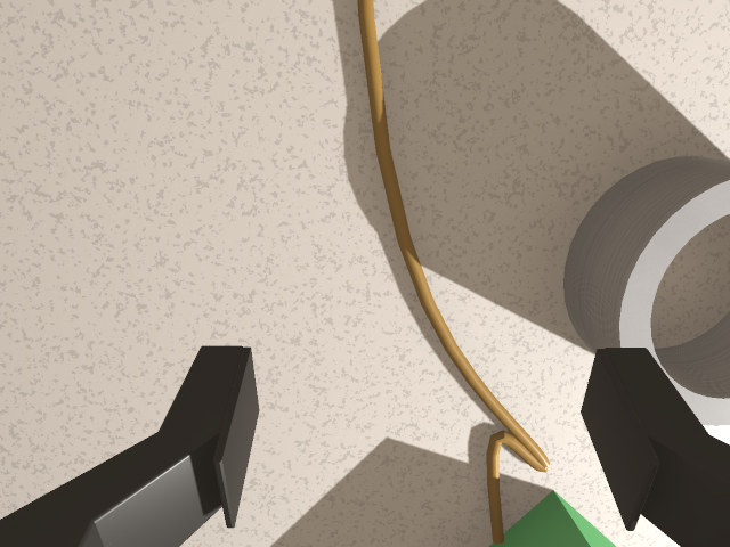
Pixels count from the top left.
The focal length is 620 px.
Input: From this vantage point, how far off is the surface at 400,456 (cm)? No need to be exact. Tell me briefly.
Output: Roughly 29 centimeters.
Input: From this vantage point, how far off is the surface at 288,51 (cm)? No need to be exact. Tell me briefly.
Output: Roughly 23 centimeters.
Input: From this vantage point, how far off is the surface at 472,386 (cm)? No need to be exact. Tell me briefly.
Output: Roughly 27 centimeters.
